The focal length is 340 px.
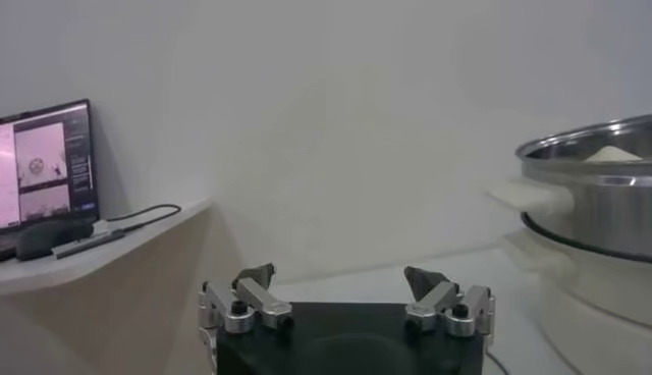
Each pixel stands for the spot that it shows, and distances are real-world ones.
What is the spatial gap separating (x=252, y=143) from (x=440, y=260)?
1.415 feet

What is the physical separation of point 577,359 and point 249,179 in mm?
568

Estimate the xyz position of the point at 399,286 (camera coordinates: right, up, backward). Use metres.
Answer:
(0.125, -0.169, -0.578)

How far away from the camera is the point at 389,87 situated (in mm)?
621

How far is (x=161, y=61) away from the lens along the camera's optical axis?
66.4 centimetres

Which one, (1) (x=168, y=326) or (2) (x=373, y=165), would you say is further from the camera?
(1) (x=168, y=326)

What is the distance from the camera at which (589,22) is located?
1.833 ft

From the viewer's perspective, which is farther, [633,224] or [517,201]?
[517,201]

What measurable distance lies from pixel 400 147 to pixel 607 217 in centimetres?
40.3

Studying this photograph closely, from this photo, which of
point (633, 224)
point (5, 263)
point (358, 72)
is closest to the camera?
point (633, 224)

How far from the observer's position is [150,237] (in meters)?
0.478

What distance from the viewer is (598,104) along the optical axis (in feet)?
1.891

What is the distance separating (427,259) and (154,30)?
2.304 feet

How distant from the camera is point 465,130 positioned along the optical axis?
0.618 meters

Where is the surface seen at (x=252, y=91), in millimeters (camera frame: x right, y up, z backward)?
(-147, 190, -652)

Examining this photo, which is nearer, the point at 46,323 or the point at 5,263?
the point at 5,263

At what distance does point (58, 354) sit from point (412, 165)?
0.954 metres

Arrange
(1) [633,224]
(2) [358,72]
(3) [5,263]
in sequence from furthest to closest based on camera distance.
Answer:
1. (2) [358,72]
2. (3) [5,263]
3. (1) [633,224]

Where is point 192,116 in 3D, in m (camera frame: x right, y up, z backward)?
(-0.273, 0.145, -0.673)

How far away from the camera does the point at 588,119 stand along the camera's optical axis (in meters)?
0.583

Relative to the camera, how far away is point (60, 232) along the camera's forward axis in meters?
0.461

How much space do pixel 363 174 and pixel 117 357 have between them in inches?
28.77

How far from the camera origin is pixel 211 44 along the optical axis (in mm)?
648
